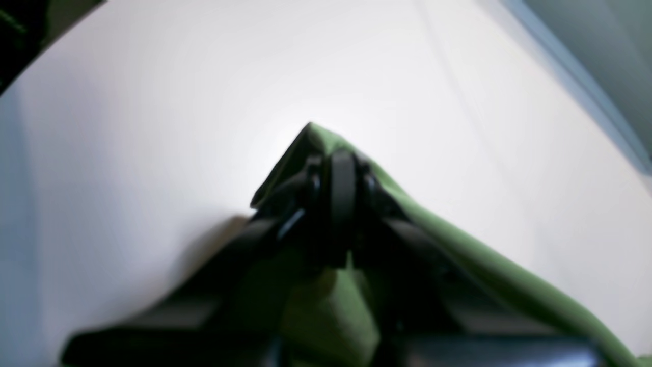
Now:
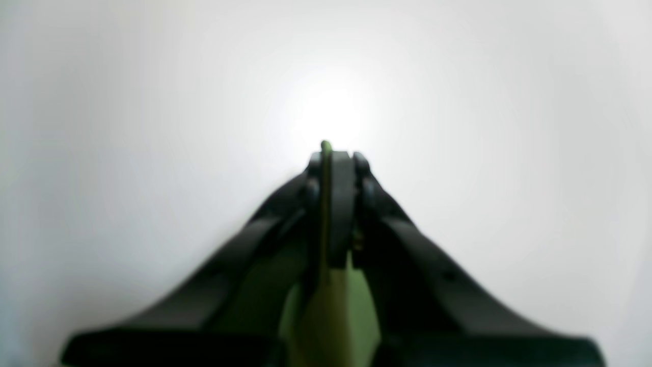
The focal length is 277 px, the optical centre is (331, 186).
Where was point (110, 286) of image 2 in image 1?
[182, 246]
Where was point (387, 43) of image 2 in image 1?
[366, 111]
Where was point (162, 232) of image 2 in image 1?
[220, 213]
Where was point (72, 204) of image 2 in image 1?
[163, 188]
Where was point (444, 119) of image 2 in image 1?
[401, 160]
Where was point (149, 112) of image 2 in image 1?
[219, 136]
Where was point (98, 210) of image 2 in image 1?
[180, 194]
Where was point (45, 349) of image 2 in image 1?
[131, 286]
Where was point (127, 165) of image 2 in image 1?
[202, 167]
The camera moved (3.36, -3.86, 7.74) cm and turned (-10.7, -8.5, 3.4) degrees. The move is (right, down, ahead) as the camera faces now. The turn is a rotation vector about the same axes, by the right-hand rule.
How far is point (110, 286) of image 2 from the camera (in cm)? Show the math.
Match in image 1: (182, 246)
Lens distortion: small
Corrected for the turn = (182, 246) rotated by (10.7, 8.5, -3.4) degrees = (236, 198)
Parallax in x = 236 - 110 = 126 px
Pixels from centre = 236 - 331 = -95 px
Depth = (focal length × move right - pixels from centre × move ahead) / parallax = (277 × 3.36 - (-95) × 7.74) / 126 = (930.72 - (-735.3)) / 126 = 1666.02 / 126 = 13.2 cm
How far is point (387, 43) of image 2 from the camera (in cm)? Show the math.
Match in image 1: (366, 111)
Lens distortion: small
Corrected for the turn = (366, 111) rotated by (10.7, 8.5, -3.4) degrees = (407, 45)
Parallax in x = 407 - 387 = 20 px
Pixels from centre = 407 - 331 = 76 px
Depth = (focal length × move right - pixels from centre × move ahead) / parallax = (277 × 3.36 - 76 × 7.74) / 20 = (930.72 - 588.24) / 20 = 342.48 / 20 = 17.1 cm
